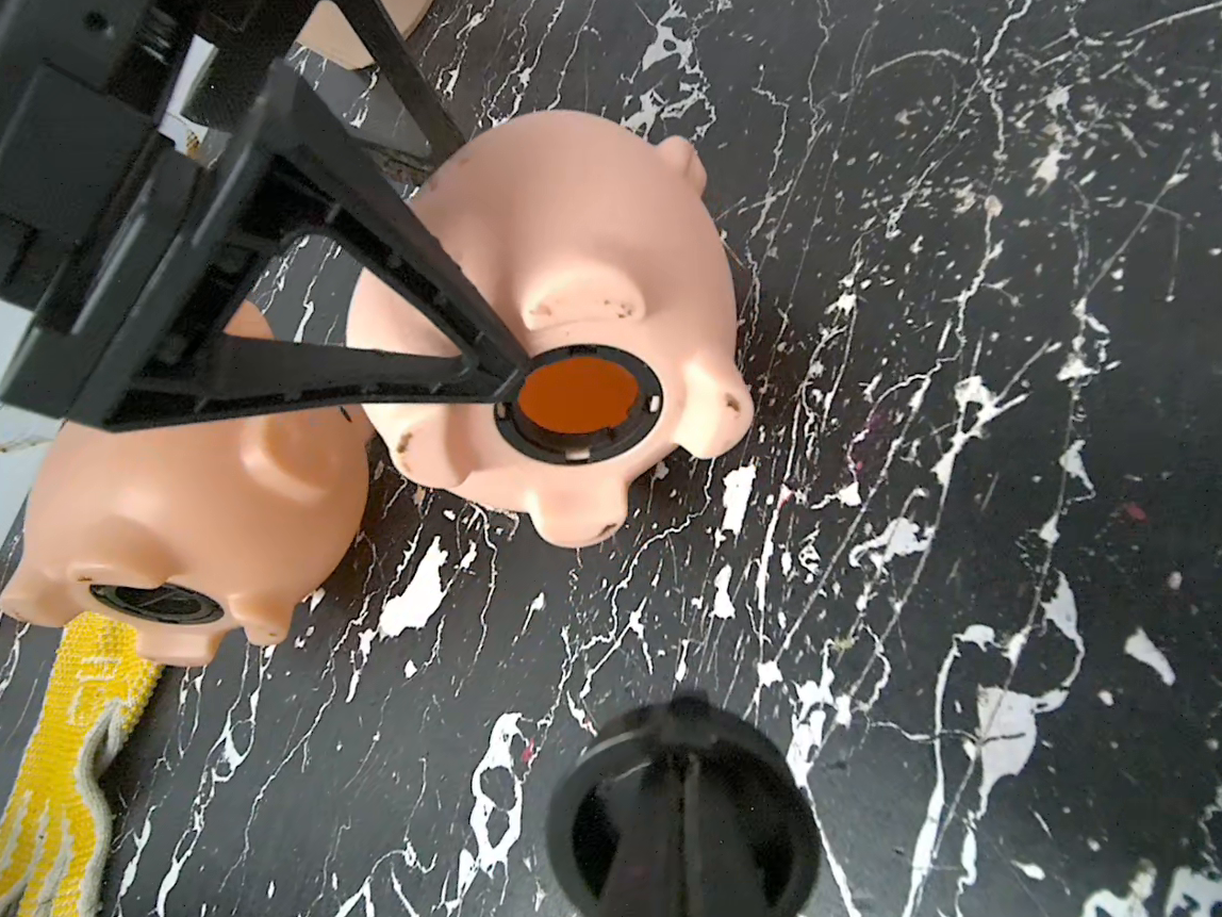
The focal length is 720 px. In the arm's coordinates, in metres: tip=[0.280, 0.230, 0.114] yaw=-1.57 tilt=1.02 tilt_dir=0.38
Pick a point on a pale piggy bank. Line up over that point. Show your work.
Pale piggy bank: at (582, 240)
Spot straight below the gripper: (694, 797)
Offset right in the picture ~ -0.038 m
Offset up in the picture ~ 0.107 m
Picture right, in the arm's axes = (cos(yaw), sin(yaw)) = (cos(-1.57), sin(-1.57)) = (0.001, -1.000)
Picture up, in the arm's axes = (-sin(yaw), cos(yaw)) = (1.000, 0.001)
Move = offset right * picture right + offset up * picture up = -0.038 * (0.001, -1.000) + 0.107 * (1.000, 0.001) = (0.107, 0.038) m
Goal = tip + move = (0.280, 0.230) + (0.107, 0.038) = (0.387, 0.268) m
Length of the move = sqrt(0.107**2 + 0.038**2) = 0.114 m
Lined up to begin with (within 0.02 m)? 0.114 >= 0.02, so no
